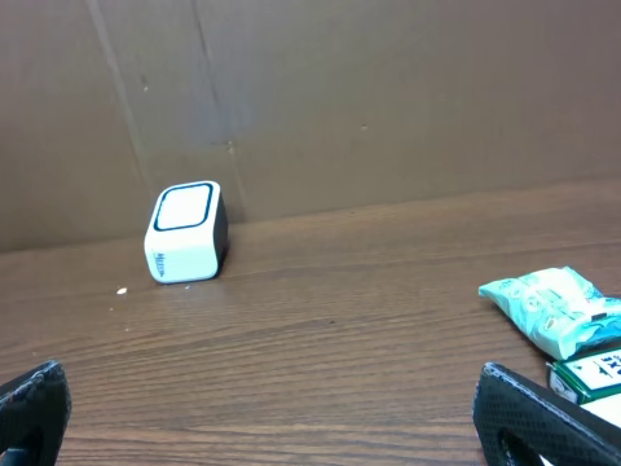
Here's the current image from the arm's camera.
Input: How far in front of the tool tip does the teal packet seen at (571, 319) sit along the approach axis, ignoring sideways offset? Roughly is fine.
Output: ~6 in
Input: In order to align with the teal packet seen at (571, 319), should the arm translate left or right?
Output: right
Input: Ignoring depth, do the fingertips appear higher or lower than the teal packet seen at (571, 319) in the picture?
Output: lower
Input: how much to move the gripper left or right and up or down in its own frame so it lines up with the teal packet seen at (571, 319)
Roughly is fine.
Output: right by 8 in; down by 4 in
